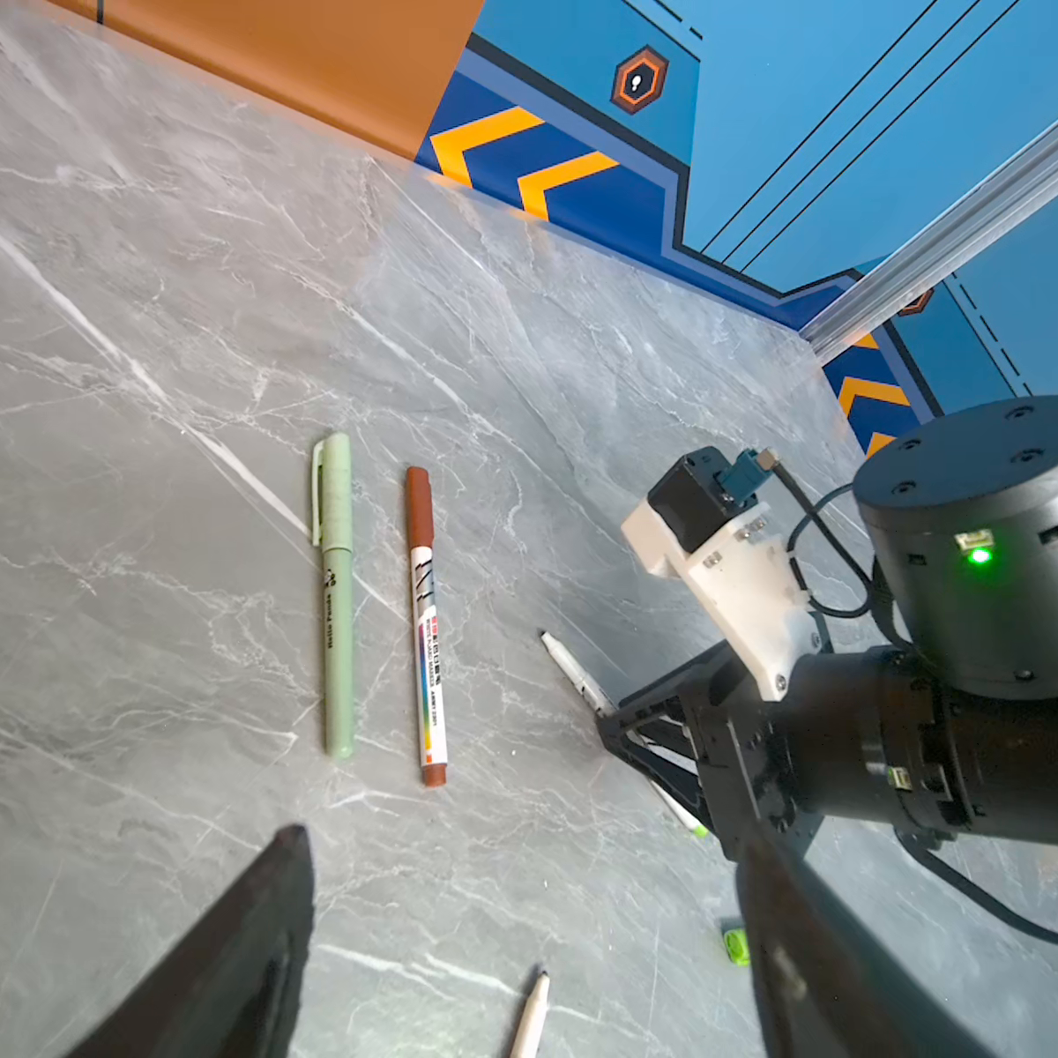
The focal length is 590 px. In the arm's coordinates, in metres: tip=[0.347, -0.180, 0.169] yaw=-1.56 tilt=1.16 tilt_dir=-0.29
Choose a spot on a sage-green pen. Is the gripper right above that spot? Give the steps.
Sage-green pen: at (330, 475)
Where the gripper would land: (276, 904)
Error right in the picture ≈ -0.016 m (measured parallel to the ground, though from here the point appears right of the landing spot)
Error up in the picture ≈ 0.157 m
Picture right, in the arm's axes = (cos(yaw), sin(yaw)) = (cos(-1.56), sin(-1.56)) = (0.011, -1.000)
Picture up, in the arm's axes = (-sin(yaw), cos(yaw)) = (1.000, 0.011)
Move = error right · picture right + error up · picture up = -0.016 · (0.011, -1.000) + 0.157 · (1.000, 0.011) = (0.157, 0.018) m
Goal = tip + move = (0.347, -0.180) + (0.157, 0.018) = (0.504, -0.162) m
Distance to move = √(0.157² + 0.018²) = 0.158 m
Lined up (within 0.02 m)? 0.158 ≥ 0.02, so no
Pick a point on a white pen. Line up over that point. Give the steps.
White pen: at (570, 666)
Where the gripper would land: (276, 904)
Error right in the picture ≈ 0.122 m
Error up in the picture ≈ 0.102 m
Picture right, in the arm's axes = (cos(yaw), sin(yaw)) = (cos(-1.56), sin(-1.56)) = (0.011, -1.000)
Picture up, in the arm's axes = (-sin(yaw), cos(yaw)) = (1.000, 0.011)
Move = error right · picture right + error up · picture up = 0.122 · (0.011, -1.000) + 0.102 · (1.000, 0.011) = (0.103, -0.121) m
Goal = tip + move = (0.347, -0.180) + (0.103, -0.121) = (0.450, -0.301) m
Distance to move = √(0.103² + (-0.121)²) = 0.159 m
Lined up before the move (within 0.02 m)? 0.159 ≥ 0.02, so no
